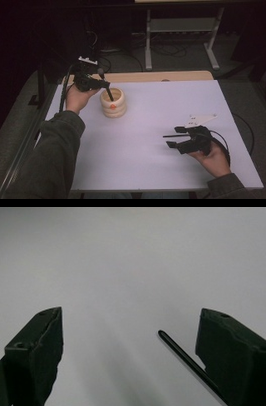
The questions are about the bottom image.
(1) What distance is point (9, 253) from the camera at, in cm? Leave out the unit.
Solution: 24.8
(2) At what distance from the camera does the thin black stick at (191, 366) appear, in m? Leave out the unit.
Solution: 0.174
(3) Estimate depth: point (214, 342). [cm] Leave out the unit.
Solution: 9.2
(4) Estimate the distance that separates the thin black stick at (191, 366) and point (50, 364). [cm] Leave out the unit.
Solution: 12.2
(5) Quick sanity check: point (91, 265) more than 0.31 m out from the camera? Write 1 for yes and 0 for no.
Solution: 0
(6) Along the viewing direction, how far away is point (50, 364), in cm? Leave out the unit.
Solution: 8.2
